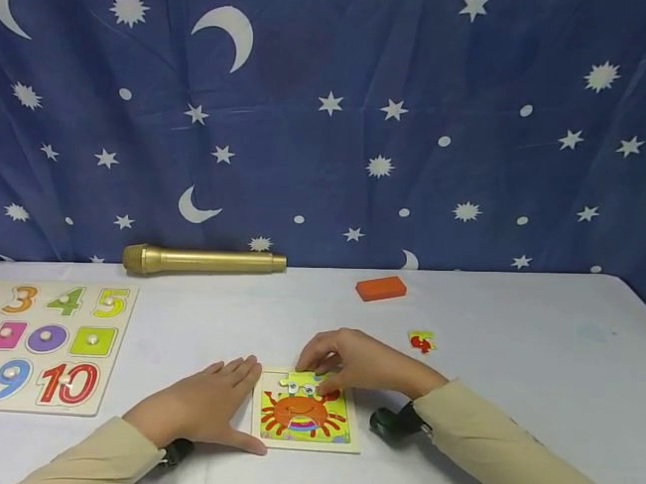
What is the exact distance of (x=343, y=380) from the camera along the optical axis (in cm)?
50.4

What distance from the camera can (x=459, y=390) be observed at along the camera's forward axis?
434 millimetres

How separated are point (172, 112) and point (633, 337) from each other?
64.8cm

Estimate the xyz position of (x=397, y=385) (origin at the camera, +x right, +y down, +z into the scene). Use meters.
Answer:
(0.072, 0.157, 0.478)

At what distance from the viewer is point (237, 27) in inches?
18.97

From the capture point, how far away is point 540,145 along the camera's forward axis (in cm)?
64.2

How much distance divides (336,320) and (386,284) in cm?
10.4

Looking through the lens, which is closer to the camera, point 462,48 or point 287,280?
point 462,48

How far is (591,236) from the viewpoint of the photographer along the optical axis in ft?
2.464

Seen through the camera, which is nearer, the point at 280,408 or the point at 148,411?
the point at 148,411

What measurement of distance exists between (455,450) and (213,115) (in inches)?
17.48

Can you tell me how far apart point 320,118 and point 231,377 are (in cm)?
33.6

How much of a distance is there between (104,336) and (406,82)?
0.472m

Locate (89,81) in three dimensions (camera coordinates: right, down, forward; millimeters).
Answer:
(-249, -191, 487)

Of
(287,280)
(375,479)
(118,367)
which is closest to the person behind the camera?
(375,479)

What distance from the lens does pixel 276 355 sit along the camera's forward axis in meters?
0.556

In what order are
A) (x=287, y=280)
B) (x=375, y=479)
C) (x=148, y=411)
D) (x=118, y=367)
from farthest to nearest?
(x=287, y=280) → (x=118, y=367) → (x=375, y=479) → (x=148, y=411)

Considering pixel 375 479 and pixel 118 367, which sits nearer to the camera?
pixel 375 479

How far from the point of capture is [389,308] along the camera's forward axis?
2.131 ft

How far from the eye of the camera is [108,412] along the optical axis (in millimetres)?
458

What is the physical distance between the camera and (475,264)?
0.756 m

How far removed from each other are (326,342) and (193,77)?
1.131 feet

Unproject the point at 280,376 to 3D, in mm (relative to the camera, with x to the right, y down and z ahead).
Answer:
(-47, 171, 533)
